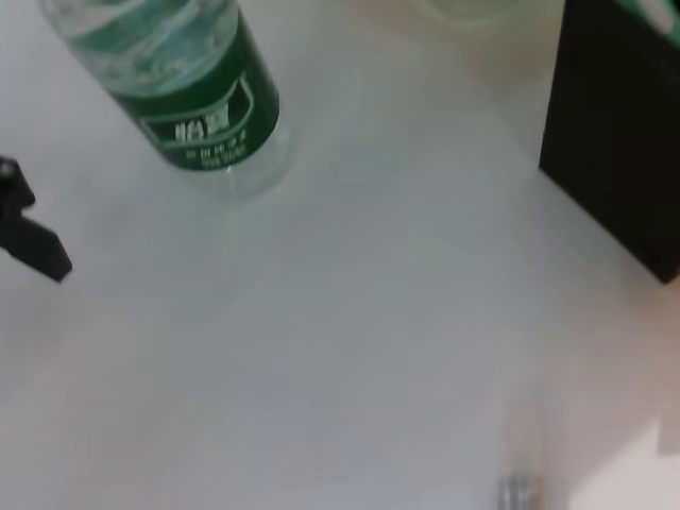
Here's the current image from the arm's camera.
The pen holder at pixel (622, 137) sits 8.1 inches from the camera.
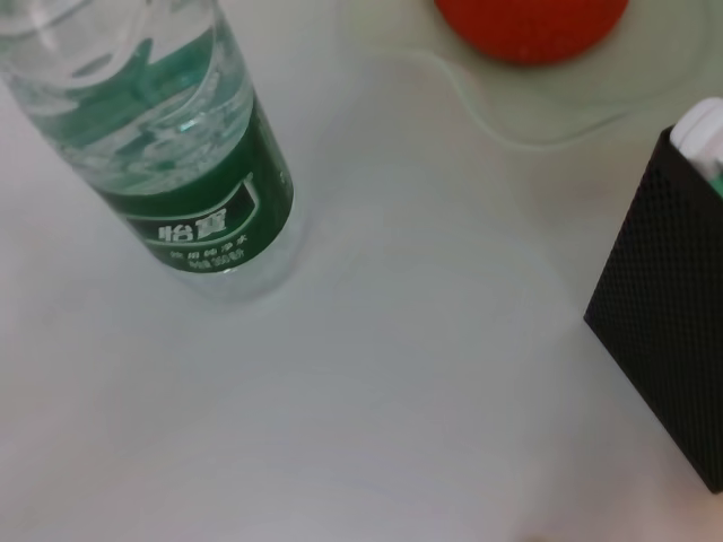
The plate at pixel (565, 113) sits 11.0 inches from the camera.
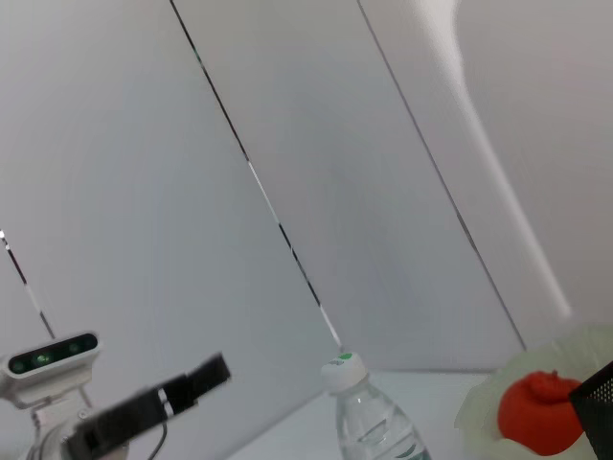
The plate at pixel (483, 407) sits 21.3 inches from the camera.
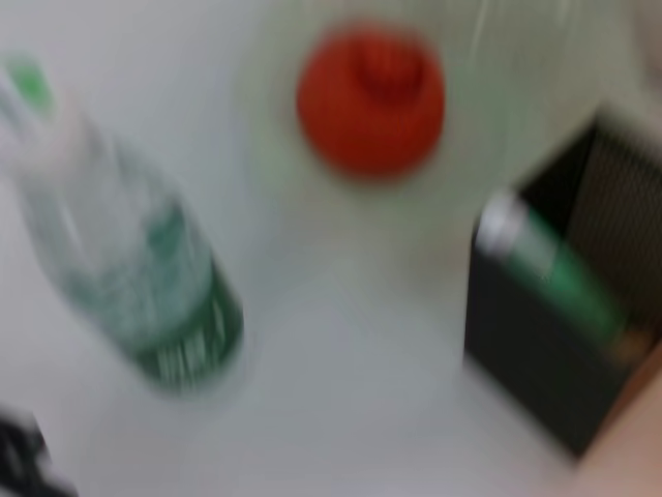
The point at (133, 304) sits 9.4 inches from the camera.
